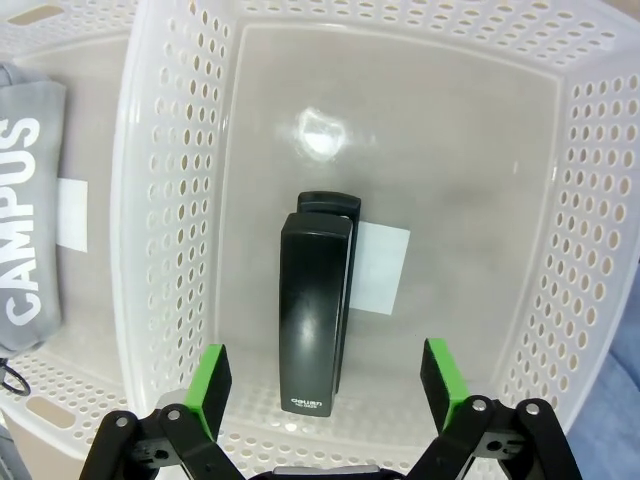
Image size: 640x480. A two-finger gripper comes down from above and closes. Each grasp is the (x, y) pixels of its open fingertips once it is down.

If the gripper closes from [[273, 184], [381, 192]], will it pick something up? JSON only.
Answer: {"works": false, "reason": "slips"}

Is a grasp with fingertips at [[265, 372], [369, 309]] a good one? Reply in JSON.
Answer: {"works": true}

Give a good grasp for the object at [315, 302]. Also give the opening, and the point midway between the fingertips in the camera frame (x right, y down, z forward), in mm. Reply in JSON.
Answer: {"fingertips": [[269, 305], [365, 318]], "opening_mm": 51, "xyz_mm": [-2, 34, 189]}

